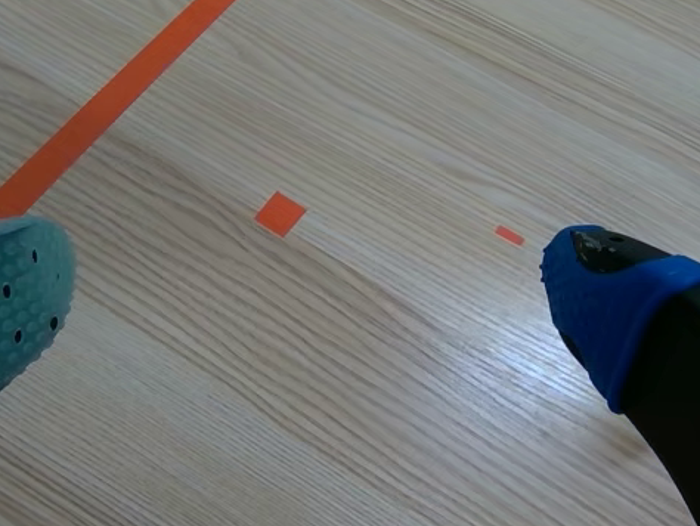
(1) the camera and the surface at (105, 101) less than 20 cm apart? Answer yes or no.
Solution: No.
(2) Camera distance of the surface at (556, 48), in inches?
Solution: ~14.0 in.
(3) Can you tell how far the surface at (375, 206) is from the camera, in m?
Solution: ~0.306 m.
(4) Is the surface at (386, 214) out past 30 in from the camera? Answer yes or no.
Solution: No.
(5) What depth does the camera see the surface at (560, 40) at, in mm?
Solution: ~358 mm.
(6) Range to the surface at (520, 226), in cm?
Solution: ~30.9 cm.
